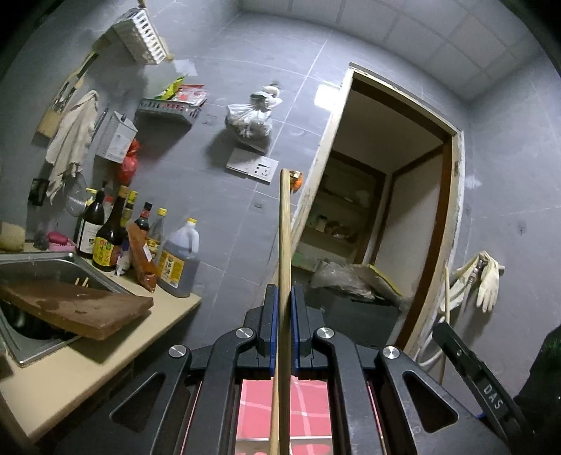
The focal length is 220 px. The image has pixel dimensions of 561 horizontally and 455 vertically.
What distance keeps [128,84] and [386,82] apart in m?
1.172

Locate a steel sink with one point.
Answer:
[20, 347]

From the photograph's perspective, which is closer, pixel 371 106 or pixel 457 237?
pixel 457 237

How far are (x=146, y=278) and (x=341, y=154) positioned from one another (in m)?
2.076

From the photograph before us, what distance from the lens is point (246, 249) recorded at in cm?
73.1

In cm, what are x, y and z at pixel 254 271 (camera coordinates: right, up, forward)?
(-9.4, -12.1, 73.1)

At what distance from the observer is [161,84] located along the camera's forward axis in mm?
660

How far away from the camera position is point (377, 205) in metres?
2.011

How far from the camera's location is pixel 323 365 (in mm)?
66

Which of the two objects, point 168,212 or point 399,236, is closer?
point 168,212

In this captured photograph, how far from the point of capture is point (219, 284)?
28.33 inches

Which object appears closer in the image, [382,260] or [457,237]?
[457,237]

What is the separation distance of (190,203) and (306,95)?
2.113 ft

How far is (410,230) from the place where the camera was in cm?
140.7

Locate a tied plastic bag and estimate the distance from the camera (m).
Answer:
(250, 121), 0.651 m

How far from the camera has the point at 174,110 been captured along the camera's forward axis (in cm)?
61.5

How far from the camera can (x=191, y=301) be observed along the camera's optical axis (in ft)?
2.092

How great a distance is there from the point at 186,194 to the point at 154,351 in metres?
0.652

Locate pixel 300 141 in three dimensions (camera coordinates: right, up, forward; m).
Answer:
(0.071, 0.358, 0.754)
